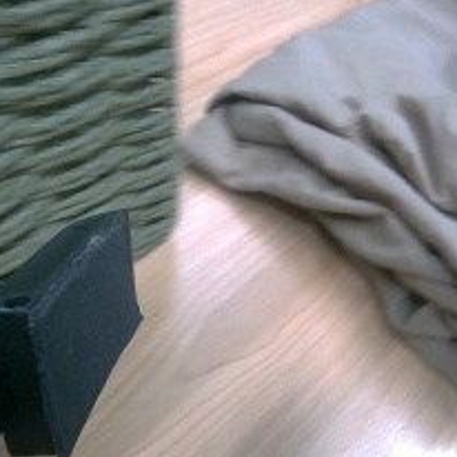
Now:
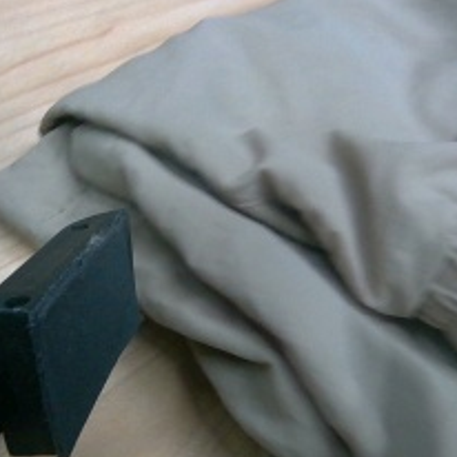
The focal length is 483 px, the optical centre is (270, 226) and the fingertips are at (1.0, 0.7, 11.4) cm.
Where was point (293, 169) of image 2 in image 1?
[379, 115]
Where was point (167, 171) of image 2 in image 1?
[302, 121]
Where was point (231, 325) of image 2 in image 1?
[355, 202]
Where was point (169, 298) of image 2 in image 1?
[316, 191]
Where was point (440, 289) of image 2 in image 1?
out of view
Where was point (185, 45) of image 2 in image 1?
[293, 48]
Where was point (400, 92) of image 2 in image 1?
[441, 72]
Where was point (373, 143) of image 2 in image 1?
[428, 98]
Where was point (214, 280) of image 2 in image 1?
[342, 176]
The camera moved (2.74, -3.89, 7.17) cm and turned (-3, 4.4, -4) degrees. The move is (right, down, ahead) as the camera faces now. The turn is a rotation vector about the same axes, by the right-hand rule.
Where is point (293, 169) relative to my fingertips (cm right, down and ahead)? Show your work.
Same point in image 1: (379, 115)
Lens distortion: small
Without the rotation = (379, 115) rotated by (3, -4.4, 4) degrees = (350, 97)
Shift in y = 97 - 169 = -72 px
Pixels from centre = 97 - 226 = -129 px
Depth = (focal length * move down - pixels from centre * move ahead) / shift = (483 * (-3.89) - (-129) * 7.17) / (-72) = (-1878.87 - (-924.93)) / (-72) = -953.94 / (-72) = 13.2 cm
Right of the camera = (x - centre x) * depth / focal length = (293 - 270) * 13.2 / 483 = 0.6 cm
Down from the camera = (y - centre y) * depth / focal length = (169 - 226) * 13.2 / 483 = -1.6 cm
From the fingertips = (right, down, depth) - fingertips = (0.6, -1.6, 13.2) - (1.0, 0.7, 11.4) = (-0.4, -2.3, 1.8) cm
Would the fingertips close on that exact spot? no
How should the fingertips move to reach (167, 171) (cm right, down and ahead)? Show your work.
Same point in image 1: (302, 121)
Lens distortion: small
Without the rotation = (302, 121) rotated by (3, -4.4, 4) degrees = (273, 96)
Shift in x = 273 - 167 = 106 px
Pixels from centre = 273 - 270 = 3 px
Depth = (focal length * move right - pixels from centre * move ahead) / shift = (483 * 2.74 - 3 * 7.17) / 106 = (1323.42 - 21.51) / 106 = 1301.91 / 106 = 12.3 cm
Right of the camera = (x - centre x) * depth / focal length = (167 - 270) * 12.3 / 483 = -2.6 cm
Down from the camera = (y - centre y) * depth / focal length = (171 - 226) * 12.3 / 483 = -1.4 cm
From the fingertips = (right, down, depth) - fingertips = (-2.6, -1.4, 12.3) - (1.0, 0.7, 11.4) = (-3.6, -2.1, 0.9) cm
Would the fingertips close on that exact spot? no
